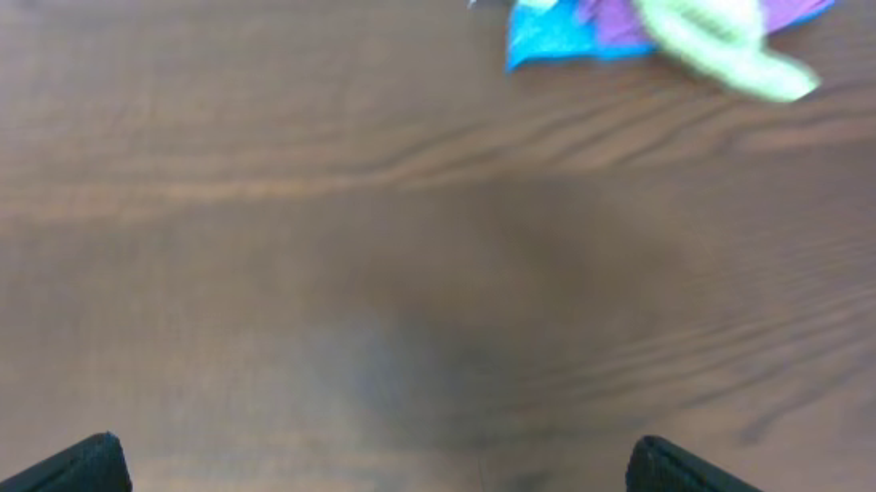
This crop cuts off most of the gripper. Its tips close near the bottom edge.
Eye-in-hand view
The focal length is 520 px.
[request] Looking at this wrist-camera photo, should the end effector go up or down to be pointed right at the lime-green cloth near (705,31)?
[reply] up
[request] is the lime-green cloth more right than the gripper fingers
[reply] Yes
[request] how far till the fingertips are even with the lime-green cloth
Report lengths in mm. Leave out the unit.
[reply] 316
